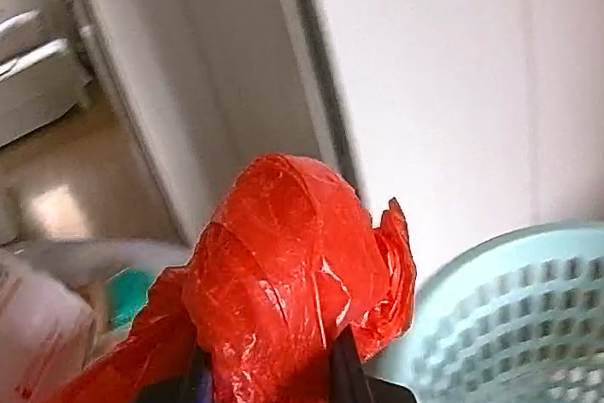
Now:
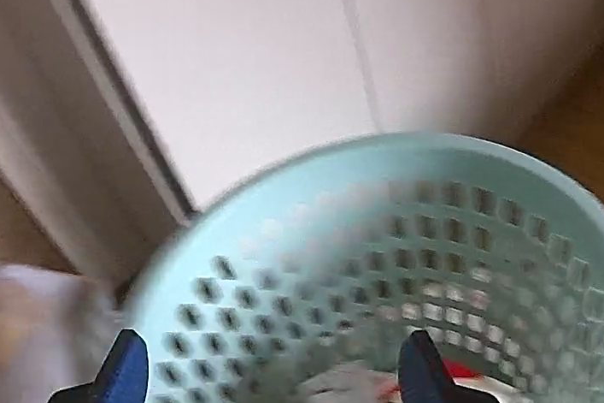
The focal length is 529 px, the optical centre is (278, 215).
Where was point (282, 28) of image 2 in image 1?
[477, 103]
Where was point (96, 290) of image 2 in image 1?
hidden
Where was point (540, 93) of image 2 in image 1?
out of view
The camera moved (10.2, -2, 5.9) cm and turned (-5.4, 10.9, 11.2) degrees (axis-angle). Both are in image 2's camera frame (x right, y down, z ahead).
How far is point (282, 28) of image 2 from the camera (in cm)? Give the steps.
Match in image 1: (477, 103)
Lens distortion: too large to triangulate
Depth by eye ≈ 66.8 cm
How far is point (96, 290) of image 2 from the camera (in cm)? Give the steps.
Match in image 1: hidden, so can't triangulate
Depth by eye ≈ 38.2 cm
